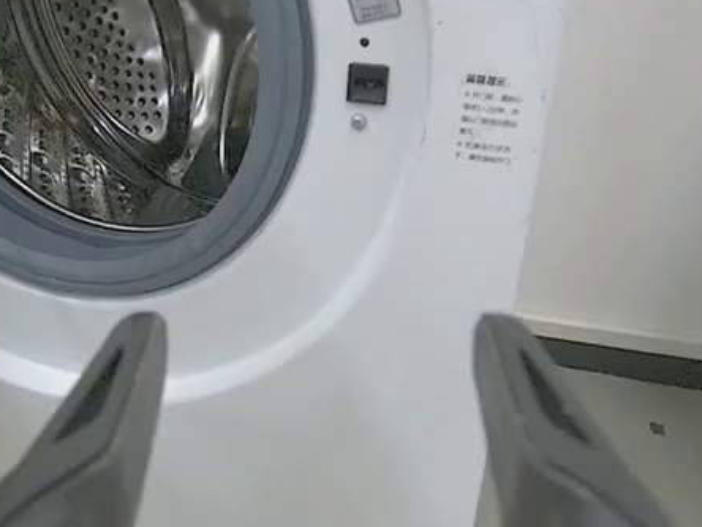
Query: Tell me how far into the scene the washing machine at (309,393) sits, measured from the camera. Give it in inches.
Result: Approximately 20.3 inches.
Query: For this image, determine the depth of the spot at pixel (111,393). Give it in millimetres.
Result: It's about 95 millimetres away.
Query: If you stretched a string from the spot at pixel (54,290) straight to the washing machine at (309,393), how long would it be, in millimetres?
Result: Roughly 201 millimetres in a straight line.
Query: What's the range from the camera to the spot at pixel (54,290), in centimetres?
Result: 55.0 centimetres or so.
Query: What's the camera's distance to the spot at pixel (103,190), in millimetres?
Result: The camera is 847 millimetres from the spot at pixel (103,190).
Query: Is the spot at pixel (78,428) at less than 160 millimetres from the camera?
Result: Yep.
